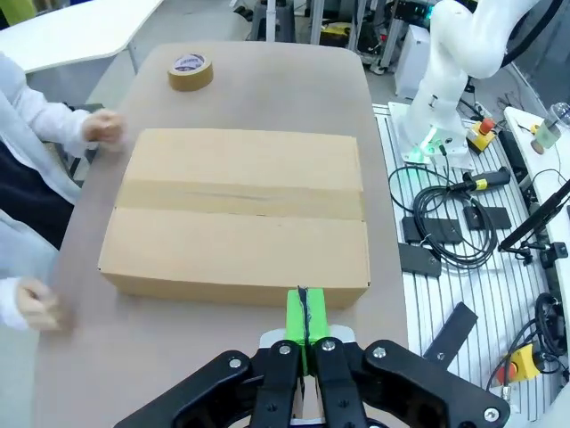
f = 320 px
The estimated depth of the point at (383, 228) from the camera is 545 millimeters.
The estimated depth of the point at (334, 115) from the camera is 670 millimeters.
Out of the point at (347, 26) and the point at (201, 18), closest to the camera is the point at (347, 26).
The point at (175, 236) has a depth from the camera of 400 millimeters.
The point at (494, 110) has a depth from the camera of 2071 millimeters.
